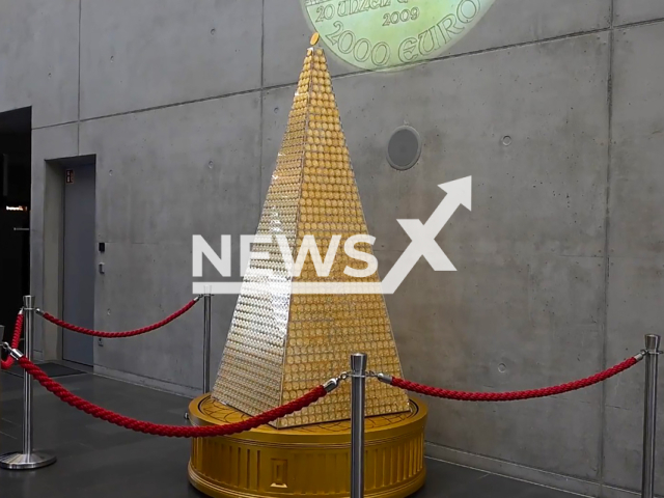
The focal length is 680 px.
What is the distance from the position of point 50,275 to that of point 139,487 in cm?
512

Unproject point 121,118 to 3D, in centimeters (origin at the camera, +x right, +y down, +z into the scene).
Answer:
(-227, -140, 734)

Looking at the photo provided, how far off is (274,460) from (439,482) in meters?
1.21

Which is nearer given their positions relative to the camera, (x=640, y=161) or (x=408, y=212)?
(x=640, y=161)

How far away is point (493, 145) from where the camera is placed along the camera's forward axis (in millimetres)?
4520

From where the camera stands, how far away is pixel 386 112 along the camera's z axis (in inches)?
200

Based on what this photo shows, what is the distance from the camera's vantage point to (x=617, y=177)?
157 inches

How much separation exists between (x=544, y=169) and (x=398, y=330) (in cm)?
158

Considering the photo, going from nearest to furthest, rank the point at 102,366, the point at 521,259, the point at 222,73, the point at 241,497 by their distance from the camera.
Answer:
the point at 241,497 < the point at 521,259 < the point at 222,73 < the point at 102,366

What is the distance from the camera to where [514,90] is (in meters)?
4.42

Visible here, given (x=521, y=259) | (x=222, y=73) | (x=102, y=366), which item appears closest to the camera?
(x=521, y=259)

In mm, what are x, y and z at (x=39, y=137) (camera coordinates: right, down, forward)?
(-3614, -1380, 8422)

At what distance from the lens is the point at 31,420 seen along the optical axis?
4523 mm

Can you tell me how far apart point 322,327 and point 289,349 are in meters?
0.25

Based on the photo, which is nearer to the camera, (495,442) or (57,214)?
(495,442)

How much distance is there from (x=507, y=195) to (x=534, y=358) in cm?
106

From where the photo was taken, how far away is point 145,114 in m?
7.08

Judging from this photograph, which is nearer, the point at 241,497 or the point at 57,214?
the point at 241,497

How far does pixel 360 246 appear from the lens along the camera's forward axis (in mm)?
4172

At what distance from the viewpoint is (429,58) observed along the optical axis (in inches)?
191

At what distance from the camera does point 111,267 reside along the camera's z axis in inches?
295

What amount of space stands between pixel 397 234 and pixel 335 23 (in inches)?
70.9

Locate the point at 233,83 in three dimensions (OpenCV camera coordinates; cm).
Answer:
(-90, -151, 623)
